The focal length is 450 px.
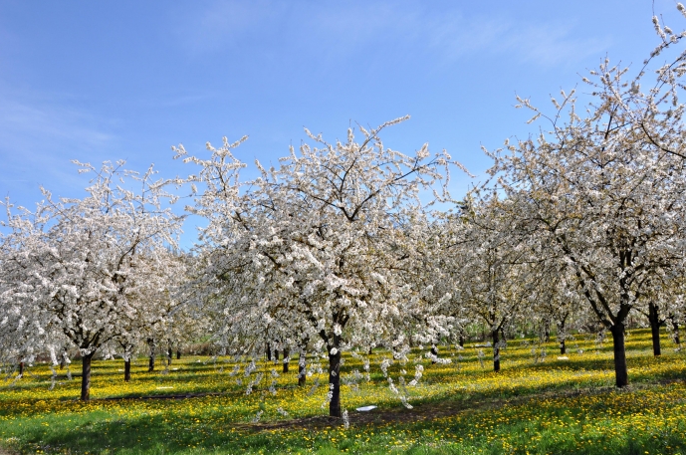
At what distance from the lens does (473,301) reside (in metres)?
22.2

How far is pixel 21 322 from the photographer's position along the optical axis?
17.3 meters

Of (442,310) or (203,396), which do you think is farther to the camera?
(203,396)

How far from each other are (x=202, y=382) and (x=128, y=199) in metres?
12.5

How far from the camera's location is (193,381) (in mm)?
28699

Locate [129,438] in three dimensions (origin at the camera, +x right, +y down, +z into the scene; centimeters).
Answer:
(-629, 624, 1321)

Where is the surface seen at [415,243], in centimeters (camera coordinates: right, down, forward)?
(226, 50, 1391)

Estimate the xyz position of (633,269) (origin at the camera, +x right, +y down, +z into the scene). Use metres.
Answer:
(9.12, 1.31, 14.01)

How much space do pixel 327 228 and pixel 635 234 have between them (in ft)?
31.2

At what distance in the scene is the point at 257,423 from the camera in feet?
47.6

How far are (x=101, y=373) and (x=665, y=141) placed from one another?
41266mm

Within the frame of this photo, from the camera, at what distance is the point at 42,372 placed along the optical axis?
134ft

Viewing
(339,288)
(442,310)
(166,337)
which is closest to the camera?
(339,288)

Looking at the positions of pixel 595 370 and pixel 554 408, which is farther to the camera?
pixel 595 370

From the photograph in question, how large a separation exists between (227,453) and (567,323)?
16.7 meters

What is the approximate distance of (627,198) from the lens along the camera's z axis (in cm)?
1325

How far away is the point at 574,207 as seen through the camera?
14564mm

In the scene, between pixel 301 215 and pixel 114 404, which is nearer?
pixel 301 215

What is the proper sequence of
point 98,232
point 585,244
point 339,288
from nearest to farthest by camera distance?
point 339,288, point 585,244, point 98,232

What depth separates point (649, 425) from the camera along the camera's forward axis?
33.9ft

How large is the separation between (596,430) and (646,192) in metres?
6.59

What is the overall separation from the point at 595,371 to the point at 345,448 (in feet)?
55.5

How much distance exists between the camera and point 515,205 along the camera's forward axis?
15375mm
